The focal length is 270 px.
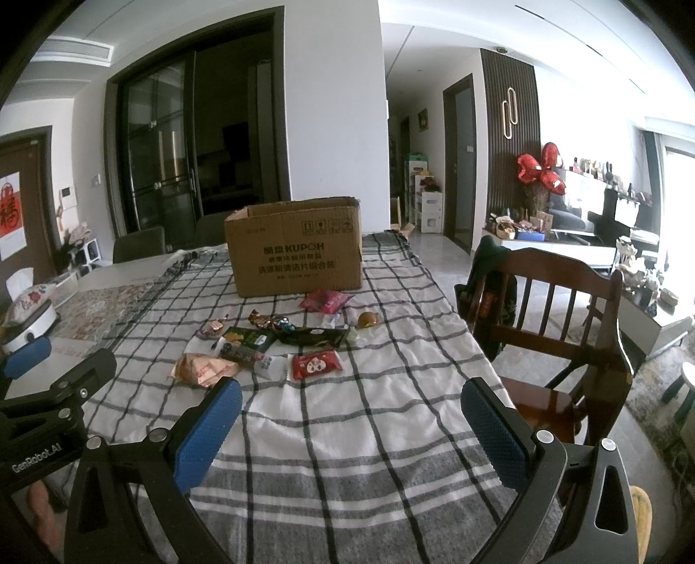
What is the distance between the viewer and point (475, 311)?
46.8 centimetres

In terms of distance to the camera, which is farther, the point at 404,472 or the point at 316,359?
the point at 316,359

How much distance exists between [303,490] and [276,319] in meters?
0.24

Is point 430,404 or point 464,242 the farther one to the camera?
point 464,242

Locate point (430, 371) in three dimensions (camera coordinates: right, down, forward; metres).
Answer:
(0.089, 0.082, 0.287)

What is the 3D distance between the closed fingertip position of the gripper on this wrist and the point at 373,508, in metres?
0.12

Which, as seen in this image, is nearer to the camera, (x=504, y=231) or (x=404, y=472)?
(x=404, y=472)

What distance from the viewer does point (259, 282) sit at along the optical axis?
18.05 inches

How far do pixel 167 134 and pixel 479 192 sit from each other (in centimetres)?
284.1

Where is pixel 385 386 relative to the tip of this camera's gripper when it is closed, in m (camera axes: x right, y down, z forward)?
(0.035, 0.056, 0.142)

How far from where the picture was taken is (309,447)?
20.7 cm

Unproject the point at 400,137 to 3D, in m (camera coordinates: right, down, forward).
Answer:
(0.855, -2.826, 4.028)

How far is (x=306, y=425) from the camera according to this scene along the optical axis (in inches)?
9.10

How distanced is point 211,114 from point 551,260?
202.6 centimetres

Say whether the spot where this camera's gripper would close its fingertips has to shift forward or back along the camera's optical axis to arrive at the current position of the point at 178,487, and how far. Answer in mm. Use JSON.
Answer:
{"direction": "back", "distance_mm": 86}

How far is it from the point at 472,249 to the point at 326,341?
9.213 ft

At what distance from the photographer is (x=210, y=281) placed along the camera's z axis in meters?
0.56

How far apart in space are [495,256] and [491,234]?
79.27 inches

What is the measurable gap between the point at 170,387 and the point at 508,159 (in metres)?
2.88

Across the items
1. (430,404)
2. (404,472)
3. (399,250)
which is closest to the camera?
(404,472)

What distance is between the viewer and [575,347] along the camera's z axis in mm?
428

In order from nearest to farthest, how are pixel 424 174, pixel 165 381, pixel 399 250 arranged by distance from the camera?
pixel 165 381 → pixel 399 250 → pixel 424 174

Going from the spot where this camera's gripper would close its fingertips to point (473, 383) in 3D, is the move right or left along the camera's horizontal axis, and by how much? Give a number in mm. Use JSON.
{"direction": "right", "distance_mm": 47}

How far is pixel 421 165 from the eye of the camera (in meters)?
3.80

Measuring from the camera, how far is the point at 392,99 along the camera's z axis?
139.67 inches

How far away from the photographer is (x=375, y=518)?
0.484 ft

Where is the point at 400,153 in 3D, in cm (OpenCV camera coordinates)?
(83.3, -247.9, 404.2)
